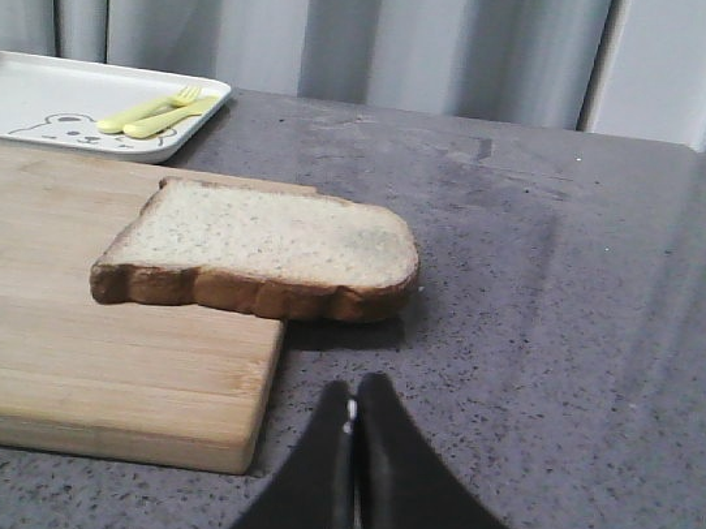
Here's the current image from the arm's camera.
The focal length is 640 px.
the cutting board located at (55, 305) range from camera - 26 cm.
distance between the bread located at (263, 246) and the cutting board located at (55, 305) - 9 cm.
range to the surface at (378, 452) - 8 cm.
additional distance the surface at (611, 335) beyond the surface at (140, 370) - 10 cm.
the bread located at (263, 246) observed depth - 29 cm.
